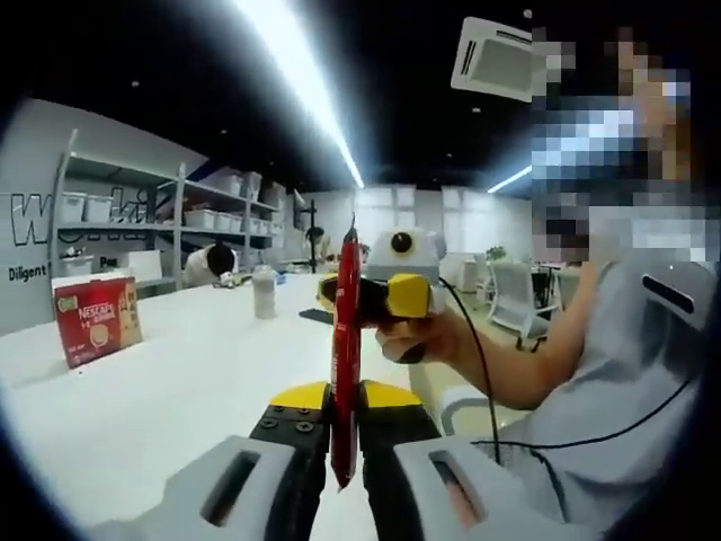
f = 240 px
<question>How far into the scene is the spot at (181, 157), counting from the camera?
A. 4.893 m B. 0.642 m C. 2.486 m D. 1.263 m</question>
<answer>C.</answer>
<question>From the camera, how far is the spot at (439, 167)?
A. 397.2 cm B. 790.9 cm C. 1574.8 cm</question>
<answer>A.</answer>
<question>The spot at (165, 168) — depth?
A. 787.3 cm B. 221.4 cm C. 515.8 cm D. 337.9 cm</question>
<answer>B.</answer>
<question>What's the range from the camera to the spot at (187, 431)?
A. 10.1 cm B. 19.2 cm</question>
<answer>B.</answer>
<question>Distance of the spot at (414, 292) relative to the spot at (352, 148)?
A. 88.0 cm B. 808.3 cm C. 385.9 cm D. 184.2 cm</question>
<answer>C.</answer>
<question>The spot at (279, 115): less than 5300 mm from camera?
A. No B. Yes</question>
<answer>B.</answer>
